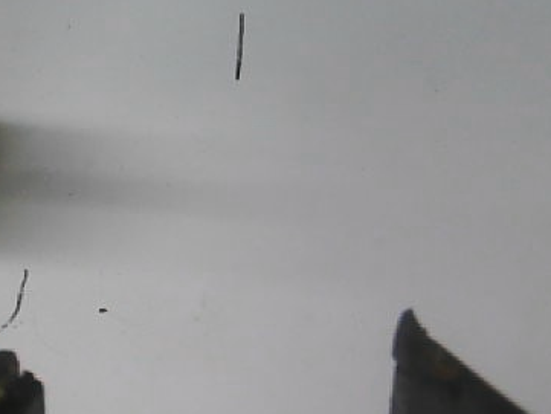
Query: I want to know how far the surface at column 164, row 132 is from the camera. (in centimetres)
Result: About 34.5 centimetres from the camera.
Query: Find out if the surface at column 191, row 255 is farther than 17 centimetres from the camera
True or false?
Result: True
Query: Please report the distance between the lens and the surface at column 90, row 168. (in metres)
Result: I'd say 0.332 metres.
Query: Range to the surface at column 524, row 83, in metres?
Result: I'd estimate 0.383 metres.
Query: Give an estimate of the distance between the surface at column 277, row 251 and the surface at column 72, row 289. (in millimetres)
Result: It comes to 90 millimetres.
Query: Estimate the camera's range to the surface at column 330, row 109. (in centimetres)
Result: Around 36.2 centimetres.
